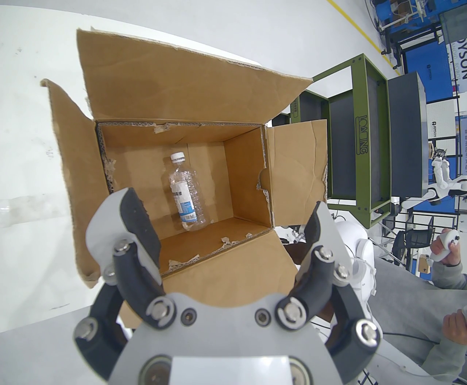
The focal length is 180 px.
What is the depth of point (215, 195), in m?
0.490
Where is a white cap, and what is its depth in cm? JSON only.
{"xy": [179, 156], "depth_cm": 38.6}
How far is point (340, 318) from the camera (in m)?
0.070
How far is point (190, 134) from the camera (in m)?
0.349
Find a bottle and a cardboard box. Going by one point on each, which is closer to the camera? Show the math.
Bottle: pixel (184, 181), depth ≈ 38.0 cm
Cardboard box: pixel (159, 99), depth ≈ 21.2 cm
Depths: 21.2 < 38.0
Closer to the camera: cardboard box
